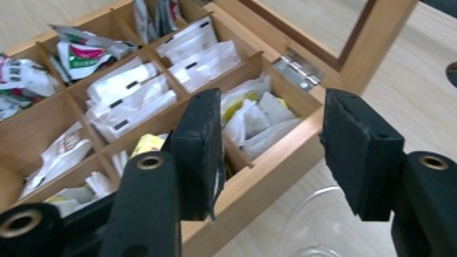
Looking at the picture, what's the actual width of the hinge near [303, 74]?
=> 1.9 centimetres
